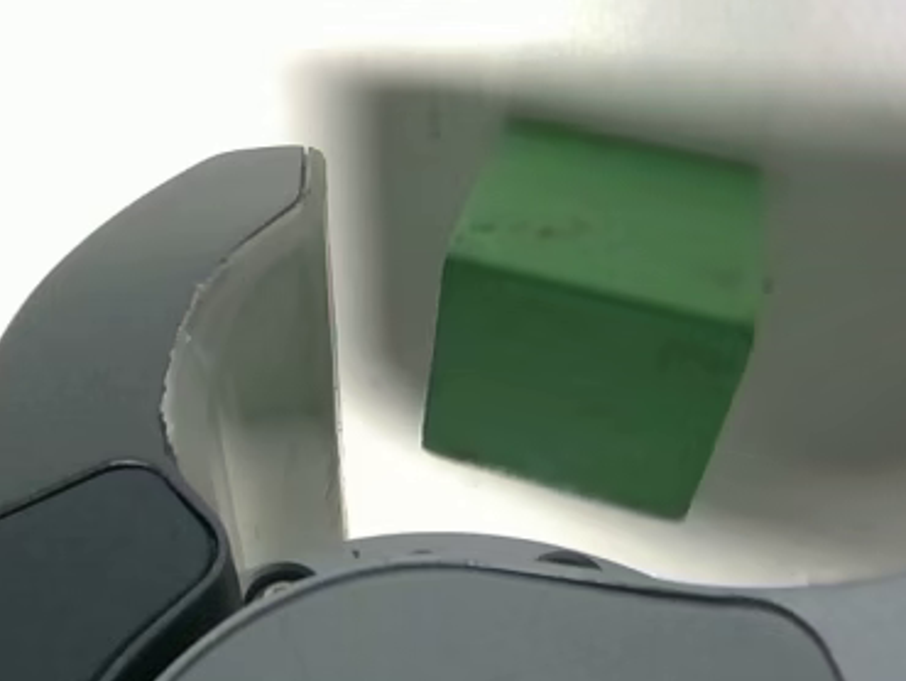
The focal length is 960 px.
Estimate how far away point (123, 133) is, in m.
0.187
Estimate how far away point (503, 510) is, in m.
0.210
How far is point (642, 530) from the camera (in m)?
0.199
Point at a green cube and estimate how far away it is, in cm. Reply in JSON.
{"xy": [603, 270], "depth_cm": 12.6}
